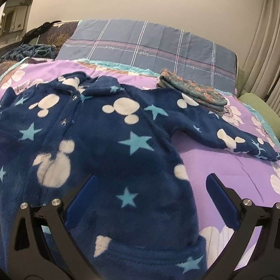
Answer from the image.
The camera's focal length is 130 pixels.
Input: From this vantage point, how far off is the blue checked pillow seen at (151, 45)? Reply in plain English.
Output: It's 79.9 centimeters away.
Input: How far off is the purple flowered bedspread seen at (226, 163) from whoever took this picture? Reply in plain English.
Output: About 21.0 centimeters.
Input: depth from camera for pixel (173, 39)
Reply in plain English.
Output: Approximately 80.3 centimeters.
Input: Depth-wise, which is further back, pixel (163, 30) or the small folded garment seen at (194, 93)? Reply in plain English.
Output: Probably pixel (163, 30).
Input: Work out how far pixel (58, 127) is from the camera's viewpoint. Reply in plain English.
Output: About 19.9 centimeters from the camera.
